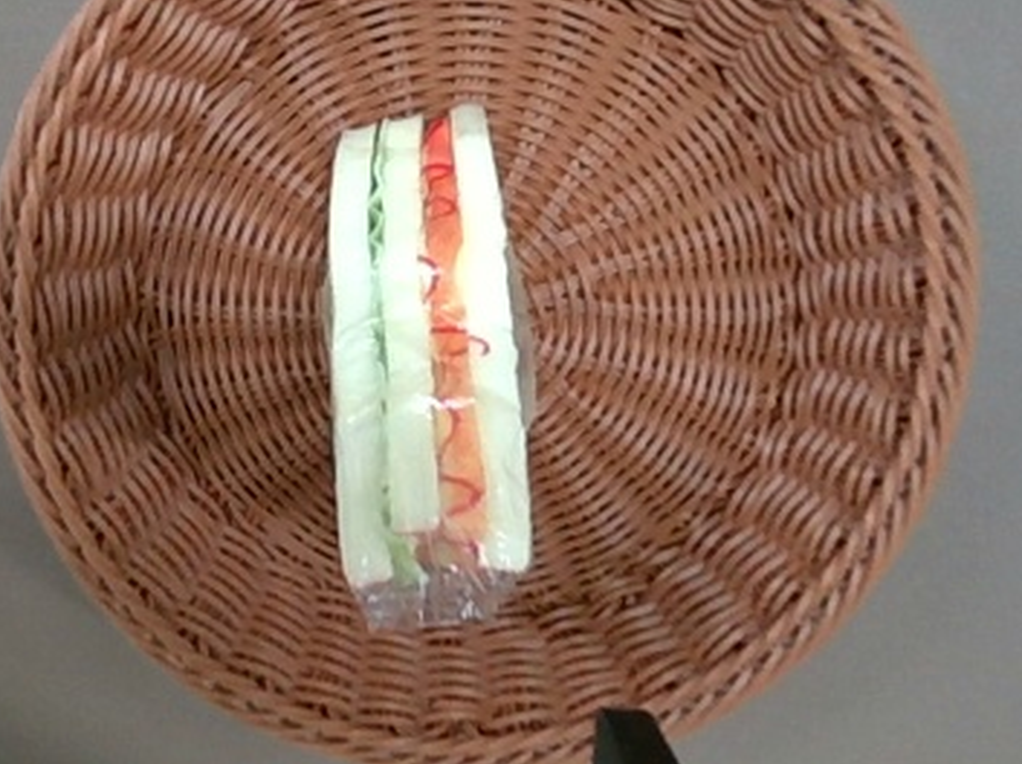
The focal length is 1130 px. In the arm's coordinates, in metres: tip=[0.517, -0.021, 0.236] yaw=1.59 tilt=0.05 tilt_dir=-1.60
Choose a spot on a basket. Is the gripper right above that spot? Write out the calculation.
Basket: at (725, 36)
Going straight down, the gripper lands at: (329, 497)
Error right in the image ≈ 0.117 m
Error up in the image ≈ 0.121 m
Image right, in the arm's axes = (cos(yaw), sin(yaw)) = (cos(1.59), sin(1.59)) = (-0.019, 1.000)
Image up, in the arm's axes = (-sin(yaw), cos(yaw)) = (-1.000, -0.019)
Move = error right × image right + error up × image up = 0.117 × (-0.019, 1.000) + 0.121 × (-1.000, -0.019) = (-0.123, 0.115) m
Target = tip + move = (0.517, -0.021) + (-0.123, 0.115) = (0.394, 0.094) m
Distance to move = √((-0.123)² + 0.115²) = 0.168 m
Lined up (within 0.02 m)? 0.168 ≥ 0.02, so no
